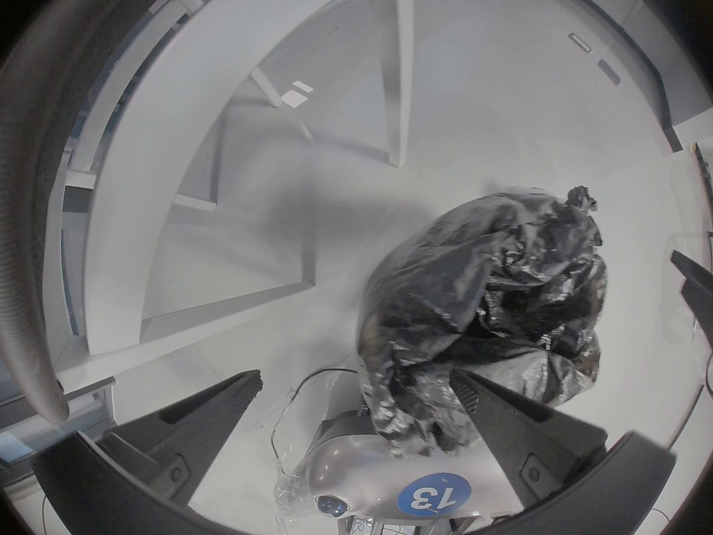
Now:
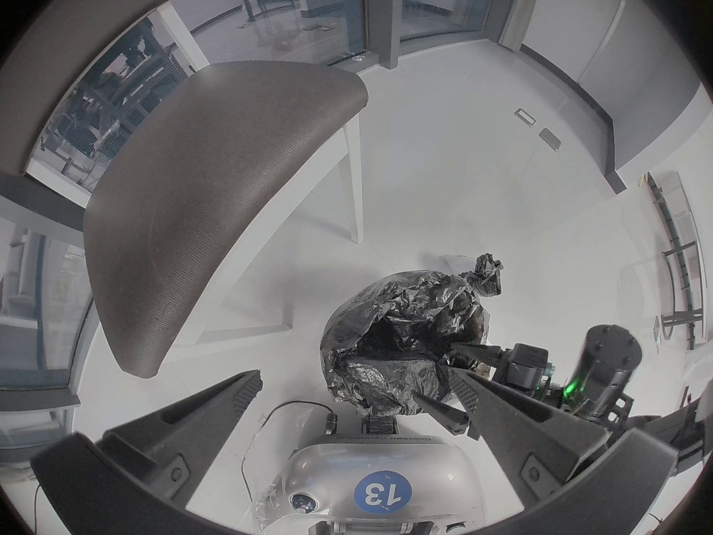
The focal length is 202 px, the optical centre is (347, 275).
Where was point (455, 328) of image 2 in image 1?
[563, 294]
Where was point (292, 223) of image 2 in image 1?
[306, 148]
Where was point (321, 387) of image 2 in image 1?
[354, 356]
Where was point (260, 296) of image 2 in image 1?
[272, 245]
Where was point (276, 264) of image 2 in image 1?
[289, 203]
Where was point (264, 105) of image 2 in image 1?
out of view
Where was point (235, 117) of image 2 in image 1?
out of view
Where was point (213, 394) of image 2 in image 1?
on the gripper
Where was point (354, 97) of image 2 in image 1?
out of view
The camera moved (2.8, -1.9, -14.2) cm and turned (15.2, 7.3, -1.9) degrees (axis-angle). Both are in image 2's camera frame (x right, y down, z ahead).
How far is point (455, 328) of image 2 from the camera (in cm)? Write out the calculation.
Same point in image 1: (563, 294)
Lens distortion: too large to triangulate
Depth by eye ≈ 29.3 cm
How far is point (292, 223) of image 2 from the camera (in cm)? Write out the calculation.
Same point in image 1: (306, 148)
Lens distortion: too large to triangulate
Depth by eye ≈ 60.8 cm
